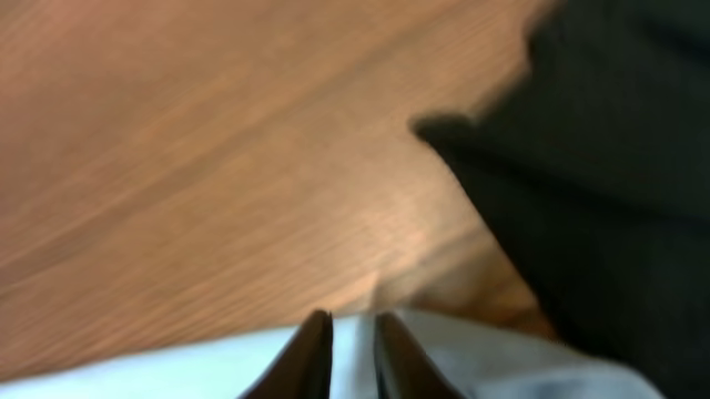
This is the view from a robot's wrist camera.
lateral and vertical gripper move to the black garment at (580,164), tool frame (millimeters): right 76, up 32
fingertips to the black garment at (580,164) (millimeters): 92
